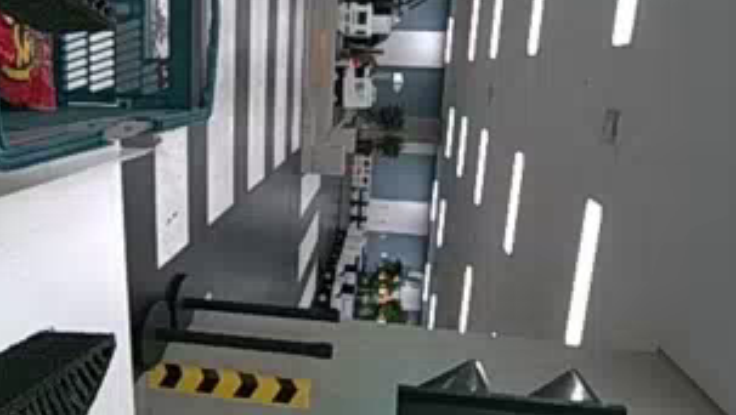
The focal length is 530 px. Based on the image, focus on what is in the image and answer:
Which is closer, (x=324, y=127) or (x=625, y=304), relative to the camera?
(x=625, y=304)

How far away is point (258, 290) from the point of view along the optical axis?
482.2 cm

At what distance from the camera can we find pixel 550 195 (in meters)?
5.289

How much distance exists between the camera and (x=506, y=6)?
7.764 meters

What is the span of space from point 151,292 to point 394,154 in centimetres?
1050.4

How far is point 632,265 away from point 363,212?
959.1cm

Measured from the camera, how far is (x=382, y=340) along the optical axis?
3031mm

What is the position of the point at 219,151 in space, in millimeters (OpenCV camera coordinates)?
(-966, -363, 3329)

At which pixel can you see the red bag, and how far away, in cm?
[20, 64], 36.4 cm

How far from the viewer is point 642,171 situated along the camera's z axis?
3514mm

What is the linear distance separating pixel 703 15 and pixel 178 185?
2944mm

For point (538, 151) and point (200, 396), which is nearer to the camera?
point (200, 396)

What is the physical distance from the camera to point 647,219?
3411 mm

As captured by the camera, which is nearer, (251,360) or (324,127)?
(251,360)

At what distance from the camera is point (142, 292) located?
2368 mm

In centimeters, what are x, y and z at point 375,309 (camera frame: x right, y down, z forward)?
(10.7, 204.9, 1081.4)

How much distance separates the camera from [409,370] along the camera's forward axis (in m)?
2.761

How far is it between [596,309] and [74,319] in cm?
404.6
